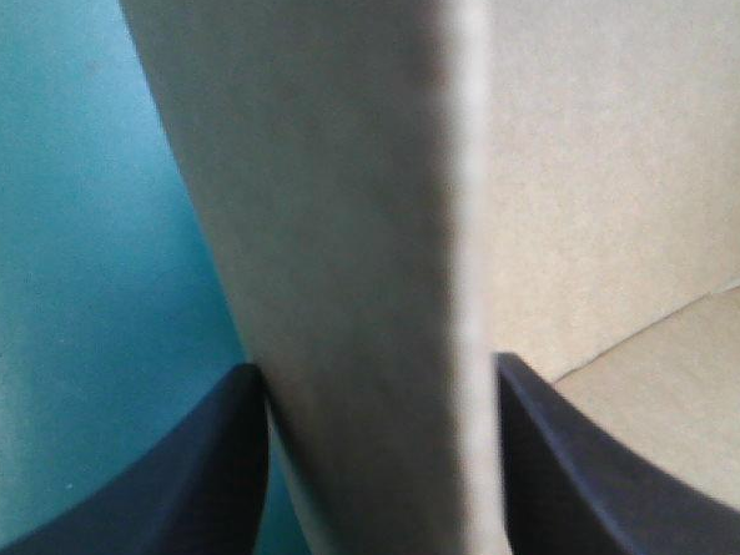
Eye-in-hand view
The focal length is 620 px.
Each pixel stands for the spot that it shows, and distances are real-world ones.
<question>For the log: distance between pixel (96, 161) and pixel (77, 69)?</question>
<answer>3.8cm</answer>
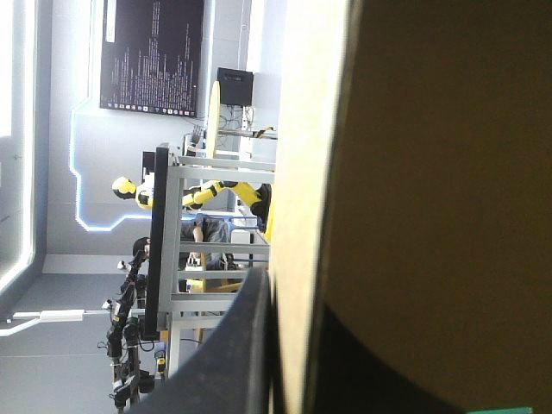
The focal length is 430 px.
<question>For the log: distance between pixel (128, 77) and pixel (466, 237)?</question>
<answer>461.1cm</answer>
